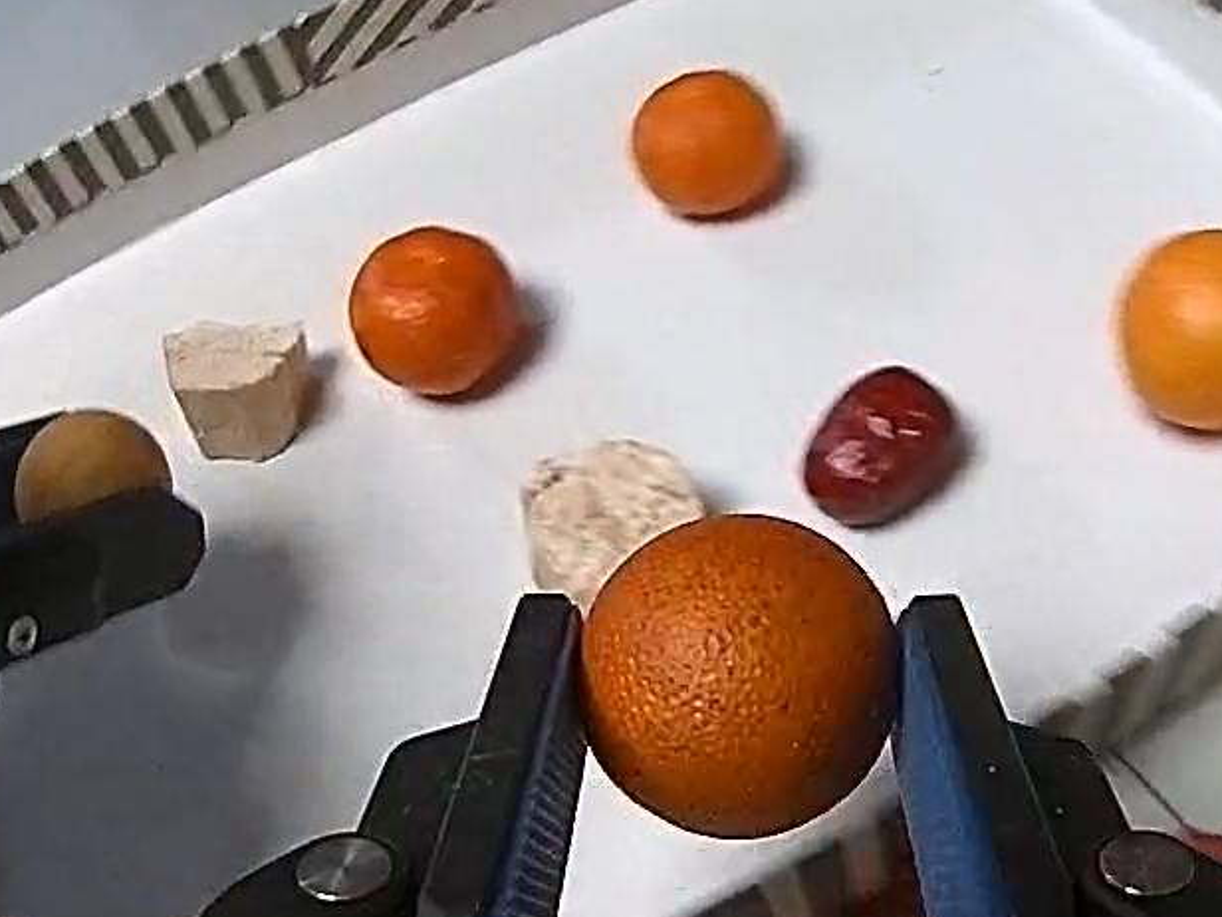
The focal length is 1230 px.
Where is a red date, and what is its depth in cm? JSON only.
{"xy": [887, 441], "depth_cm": 19.6}
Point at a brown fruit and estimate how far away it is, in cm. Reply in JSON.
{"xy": [733, 665], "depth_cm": 10.5}
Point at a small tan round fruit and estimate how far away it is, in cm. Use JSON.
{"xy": [84, 459], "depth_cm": 17.6}
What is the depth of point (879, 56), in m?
0.284
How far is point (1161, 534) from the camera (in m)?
0.192
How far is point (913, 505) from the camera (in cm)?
20.5
